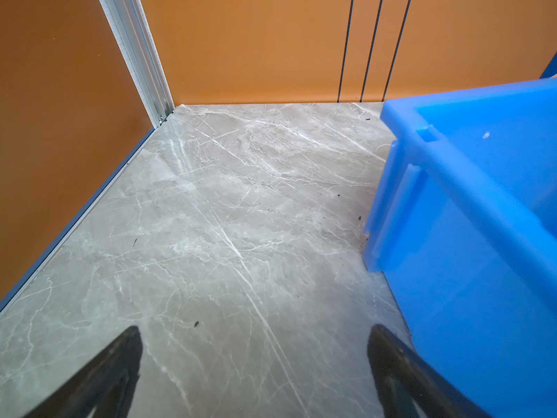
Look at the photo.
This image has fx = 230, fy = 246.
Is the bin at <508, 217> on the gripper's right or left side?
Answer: Pretty sure it's right.
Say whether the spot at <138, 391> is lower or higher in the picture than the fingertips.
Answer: In the picture, the spot at <138, 391> appears lower than the fingertips.
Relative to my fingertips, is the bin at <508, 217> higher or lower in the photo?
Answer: In the photo, the bin at <508, 217> appears higher than the fingertips.
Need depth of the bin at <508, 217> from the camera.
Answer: Roughly 0.076 m.
